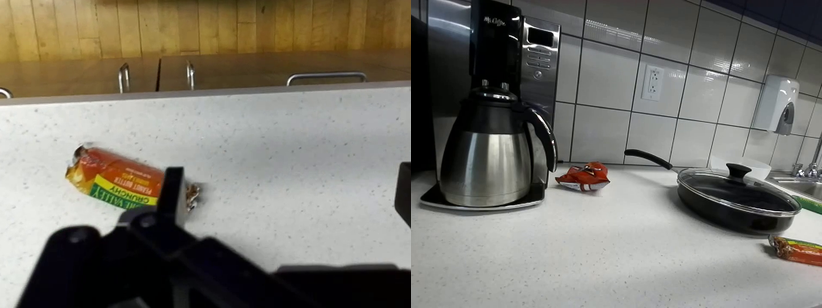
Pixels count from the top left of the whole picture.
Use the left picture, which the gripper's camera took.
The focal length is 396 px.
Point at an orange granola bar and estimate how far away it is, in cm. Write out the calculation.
Position in the image: (118, 176)
Edges: (106, 202), (122, 157)
Size in pixels = sqrt((122 - 106)^2 + (202 - 157)^2) = 48 px
Actual size ≈ 4.2 cm
Depth = focal length * actual size / size in pixels = 396 * 4.2 / 48 = 34.6 cm
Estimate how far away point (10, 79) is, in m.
0.796
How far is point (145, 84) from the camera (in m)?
0.638
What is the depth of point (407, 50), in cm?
120.2
